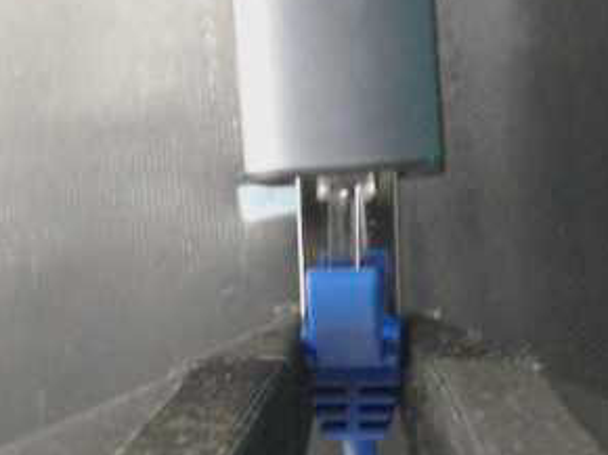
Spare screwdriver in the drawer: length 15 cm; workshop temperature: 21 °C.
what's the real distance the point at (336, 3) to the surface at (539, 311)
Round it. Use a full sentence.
The straight-line distance between the point at (336, 3) and the surface at (539, 311) is 8 cm.

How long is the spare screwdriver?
15 cm

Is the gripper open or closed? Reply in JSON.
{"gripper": "closed", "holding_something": true}

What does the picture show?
A blurry close-up of a blue cable connector between two dark gripper fingers, with a silver-grey device above it against a grey background.

